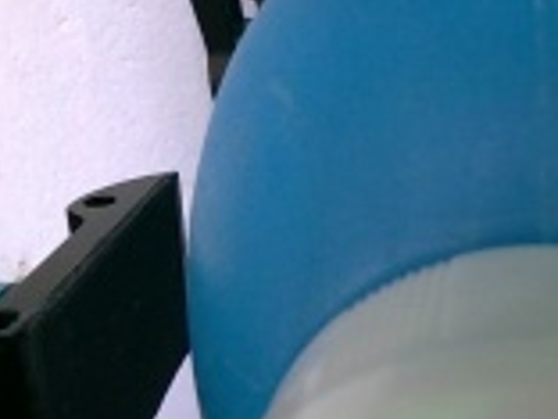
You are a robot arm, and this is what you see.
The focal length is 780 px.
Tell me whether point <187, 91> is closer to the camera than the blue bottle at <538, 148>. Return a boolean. False
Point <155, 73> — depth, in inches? 10.7 inches
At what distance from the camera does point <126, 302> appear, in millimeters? 109 millimeters
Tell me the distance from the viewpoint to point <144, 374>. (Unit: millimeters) 114 millimeters
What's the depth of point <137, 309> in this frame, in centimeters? 11.1 centimeters
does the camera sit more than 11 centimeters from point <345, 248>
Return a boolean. False
